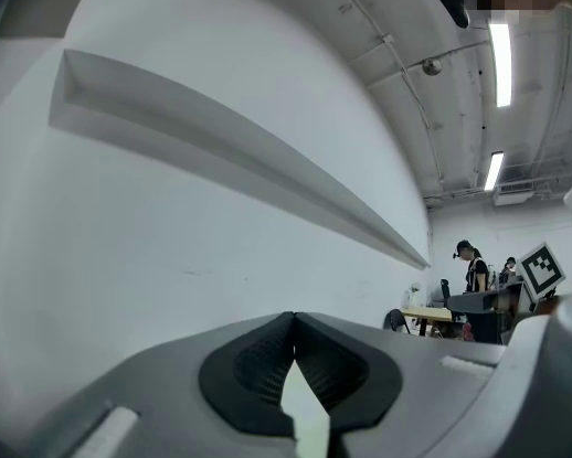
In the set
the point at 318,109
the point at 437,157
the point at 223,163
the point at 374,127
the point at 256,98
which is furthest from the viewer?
the point at 437,157

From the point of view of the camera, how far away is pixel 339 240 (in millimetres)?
941

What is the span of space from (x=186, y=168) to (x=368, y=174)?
3.190 feet

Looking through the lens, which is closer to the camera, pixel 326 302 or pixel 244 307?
pixel 244 307

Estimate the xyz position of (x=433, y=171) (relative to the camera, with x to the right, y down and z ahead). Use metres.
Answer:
(2.817, -1.130, 2.462)

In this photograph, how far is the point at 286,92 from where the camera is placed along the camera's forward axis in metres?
0.557

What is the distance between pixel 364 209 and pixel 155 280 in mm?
1035

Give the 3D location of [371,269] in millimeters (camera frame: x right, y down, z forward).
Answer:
(669, 320, 1191)

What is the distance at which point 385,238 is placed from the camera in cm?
147.9

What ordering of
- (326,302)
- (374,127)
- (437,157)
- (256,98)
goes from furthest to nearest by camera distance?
(437,157), (374,127), (326,302), (256,98)

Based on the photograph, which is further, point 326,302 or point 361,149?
point 361,149

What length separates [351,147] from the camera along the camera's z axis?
852mm

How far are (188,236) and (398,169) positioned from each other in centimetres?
208.6

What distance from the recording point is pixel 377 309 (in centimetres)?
121.2

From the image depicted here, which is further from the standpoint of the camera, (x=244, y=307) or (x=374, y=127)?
(x=374, y=127)

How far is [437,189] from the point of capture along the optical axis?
2890 millimetres

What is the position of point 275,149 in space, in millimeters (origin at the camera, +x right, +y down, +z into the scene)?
(-38, -282, 560)

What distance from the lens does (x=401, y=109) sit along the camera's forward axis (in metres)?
1.604

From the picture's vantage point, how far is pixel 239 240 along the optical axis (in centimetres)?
55.6

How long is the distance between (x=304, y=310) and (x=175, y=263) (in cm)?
55.3

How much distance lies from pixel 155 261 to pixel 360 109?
1.590m

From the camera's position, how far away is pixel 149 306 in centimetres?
35.5

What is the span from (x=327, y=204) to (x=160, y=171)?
774mm
